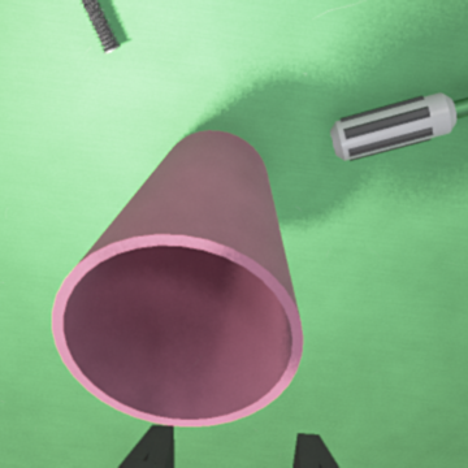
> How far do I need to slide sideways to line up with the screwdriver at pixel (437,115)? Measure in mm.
Maybe 72 mm right.
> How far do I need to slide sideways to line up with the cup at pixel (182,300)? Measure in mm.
Maybe 25 mm left.
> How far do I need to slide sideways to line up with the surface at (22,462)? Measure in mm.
Maybe 150 mm left.
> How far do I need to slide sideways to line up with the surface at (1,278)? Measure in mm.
Maybe 127 mm left.
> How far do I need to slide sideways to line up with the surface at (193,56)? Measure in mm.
Maybe 23 mm left.
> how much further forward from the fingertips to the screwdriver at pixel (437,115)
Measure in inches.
4.8 in along the approach axis.
